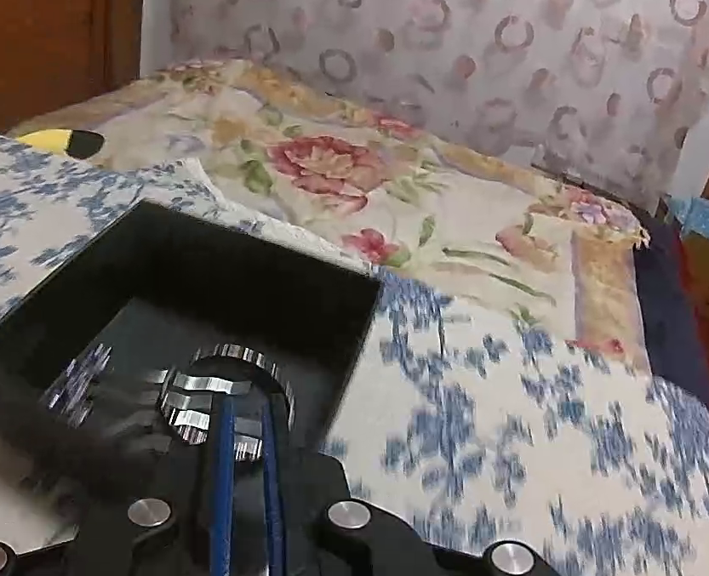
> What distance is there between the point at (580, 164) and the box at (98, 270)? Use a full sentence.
Measured point to point, the point at (580, 164) and the box at (98, 270) are 203.6cm apart.
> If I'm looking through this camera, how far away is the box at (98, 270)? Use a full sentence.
In camera coordinates, the box at (98, 270) has a depth of 22.2cm.
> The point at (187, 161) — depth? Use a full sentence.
In this image, the depth of the point at (187, 161) is roughly 87.1cm.
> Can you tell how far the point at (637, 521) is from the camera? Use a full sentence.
The point at (637, 521) has a depth from the camera of 23.0cm.
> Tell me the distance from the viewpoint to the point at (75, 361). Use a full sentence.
The z-distance from the camera to the point at (75, 361) is 22.2cm.
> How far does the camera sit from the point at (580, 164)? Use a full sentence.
The camera is separated from the point at (580, 164) by 191.4cm.
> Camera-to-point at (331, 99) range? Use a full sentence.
Along the camera's viewing axis, the point at (331, 99) is 136.2cm out.
